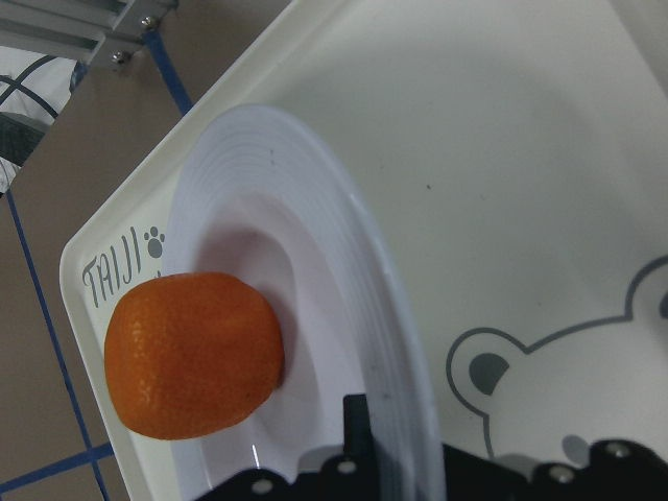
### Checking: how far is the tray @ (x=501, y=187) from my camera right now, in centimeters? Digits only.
18

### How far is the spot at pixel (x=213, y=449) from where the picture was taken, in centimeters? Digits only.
25

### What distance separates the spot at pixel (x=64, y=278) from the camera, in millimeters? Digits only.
352

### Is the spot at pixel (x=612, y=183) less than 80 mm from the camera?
no

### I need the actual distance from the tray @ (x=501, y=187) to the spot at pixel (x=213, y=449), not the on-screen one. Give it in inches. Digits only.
8

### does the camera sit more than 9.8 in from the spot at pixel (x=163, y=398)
no

